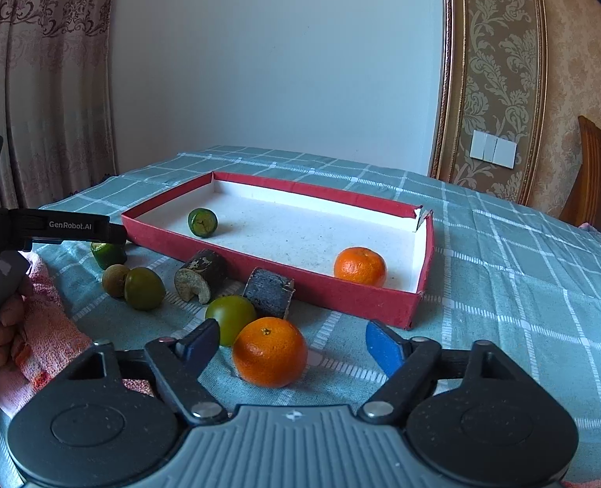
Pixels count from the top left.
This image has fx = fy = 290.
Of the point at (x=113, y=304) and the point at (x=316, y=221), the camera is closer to the point at (x=113, y=304).
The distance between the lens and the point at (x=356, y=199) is 37.9 centimetres.
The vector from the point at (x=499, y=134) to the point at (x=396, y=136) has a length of 35.6 centimetres.
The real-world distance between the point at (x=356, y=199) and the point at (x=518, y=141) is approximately 78.7 centimetres.
